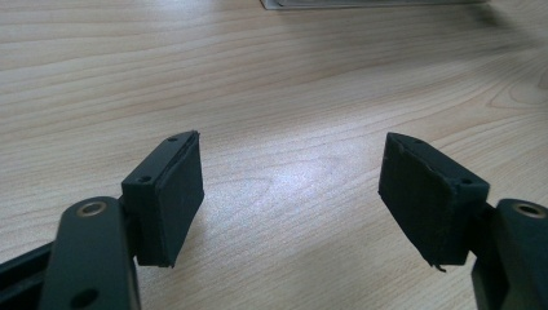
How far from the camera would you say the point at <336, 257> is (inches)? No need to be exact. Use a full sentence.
Measured from the camera, the point at <336, 257> is 5 inches away.
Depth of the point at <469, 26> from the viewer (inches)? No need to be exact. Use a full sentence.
The camera sees the point at <469, 26> at a depth of 10 inches.
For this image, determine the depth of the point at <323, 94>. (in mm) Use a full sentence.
In this image, the depth of the point at <323, 94> is roughly 171 millimeters.
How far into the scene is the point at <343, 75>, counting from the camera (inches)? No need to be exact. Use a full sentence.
From the lens, the point at <343, 75> is about 7 inches away.
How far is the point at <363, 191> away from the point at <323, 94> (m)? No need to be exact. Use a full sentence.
Measured point to point, the point at <363, 191> and the point at <323, 94> are 0.06 meters apart.
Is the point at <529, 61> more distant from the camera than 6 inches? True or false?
True.
